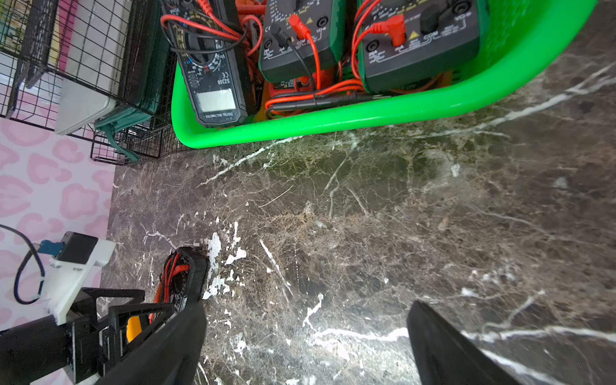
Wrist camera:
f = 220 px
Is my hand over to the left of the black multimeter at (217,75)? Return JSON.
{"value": false}

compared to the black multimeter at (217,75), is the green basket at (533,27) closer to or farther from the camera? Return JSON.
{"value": "closer"}

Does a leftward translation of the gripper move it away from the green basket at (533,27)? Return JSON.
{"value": true}

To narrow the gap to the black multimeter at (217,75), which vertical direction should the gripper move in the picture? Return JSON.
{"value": "up"}

